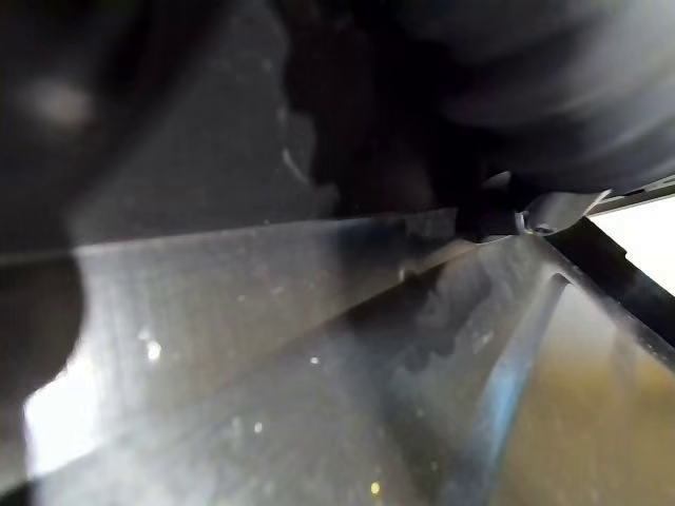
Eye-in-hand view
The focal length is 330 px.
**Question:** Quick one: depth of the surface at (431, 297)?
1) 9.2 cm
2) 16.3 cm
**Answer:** 1) 9.2 cm

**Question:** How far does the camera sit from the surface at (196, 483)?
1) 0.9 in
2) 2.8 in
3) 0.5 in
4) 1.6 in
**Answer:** 4) 1.6 in

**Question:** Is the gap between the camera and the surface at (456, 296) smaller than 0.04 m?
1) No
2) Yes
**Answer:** 1) No

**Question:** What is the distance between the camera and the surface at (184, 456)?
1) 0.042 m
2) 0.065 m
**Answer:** 1) 0.042 m

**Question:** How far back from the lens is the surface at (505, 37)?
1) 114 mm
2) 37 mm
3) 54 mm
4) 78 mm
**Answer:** 3) 54 mm

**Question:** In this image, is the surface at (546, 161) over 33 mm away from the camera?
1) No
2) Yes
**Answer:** 2) Yes

